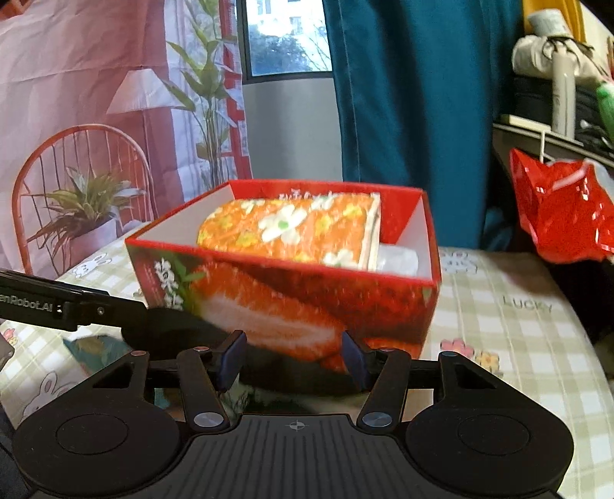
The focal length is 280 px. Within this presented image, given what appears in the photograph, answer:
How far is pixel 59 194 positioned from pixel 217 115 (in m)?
0.61

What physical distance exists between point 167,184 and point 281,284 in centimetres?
69.3

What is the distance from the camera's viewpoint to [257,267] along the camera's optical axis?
21.4 centimetres

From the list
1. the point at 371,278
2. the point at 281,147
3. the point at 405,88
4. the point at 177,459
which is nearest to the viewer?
the point at 177,459

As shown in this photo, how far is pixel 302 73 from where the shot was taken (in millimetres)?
1692

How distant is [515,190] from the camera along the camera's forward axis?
26.5 centimetres

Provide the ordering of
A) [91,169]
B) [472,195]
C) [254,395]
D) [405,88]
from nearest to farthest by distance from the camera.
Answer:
[254,395], [405,88], [472,195], [91,169]

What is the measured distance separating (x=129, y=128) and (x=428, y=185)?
697 millimetres

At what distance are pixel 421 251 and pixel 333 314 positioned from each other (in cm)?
10.0

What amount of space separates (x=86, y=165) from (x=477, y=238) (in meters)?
0.84

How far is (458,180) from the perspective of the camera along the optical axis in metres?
0.42

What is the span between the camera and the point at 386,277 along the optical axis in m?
0.18

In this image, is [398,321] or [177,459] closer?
[177,459]

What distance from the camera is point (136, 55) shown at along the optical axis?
506mm

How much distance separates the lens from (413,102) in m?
0.38

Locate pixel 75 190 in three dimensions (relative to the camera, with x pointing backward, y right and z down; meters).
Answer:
(-0.486, -0.485, -0.174)

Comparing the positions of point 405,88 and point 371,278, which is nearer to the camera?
point 371,278

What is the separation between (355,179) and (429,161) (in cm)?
14.4

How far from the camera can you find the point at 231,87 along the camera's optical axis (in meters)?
0.89

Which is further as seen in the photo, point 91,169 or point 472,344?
point 91,169

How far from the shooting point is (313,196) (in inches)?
15.84

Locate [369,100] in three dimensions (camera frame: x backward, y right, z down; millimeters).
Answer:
(-422, 132, -291)

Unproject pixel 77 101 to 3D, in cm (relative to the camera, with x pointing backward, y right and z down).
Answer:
(-41.5, -47.8, -37.0)
